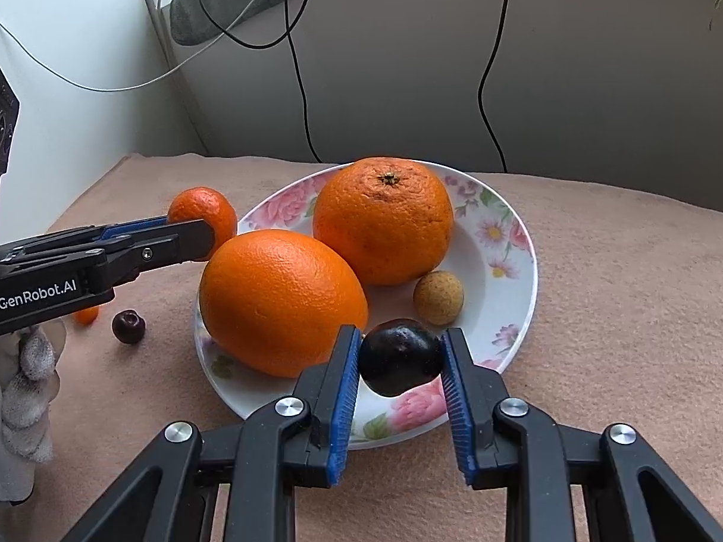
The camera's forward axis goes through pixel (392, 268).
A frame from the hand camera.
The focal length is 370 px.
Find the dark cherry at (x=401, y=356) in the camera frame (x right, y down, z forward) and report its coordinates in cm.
[0.2, 3.3, 10.5]
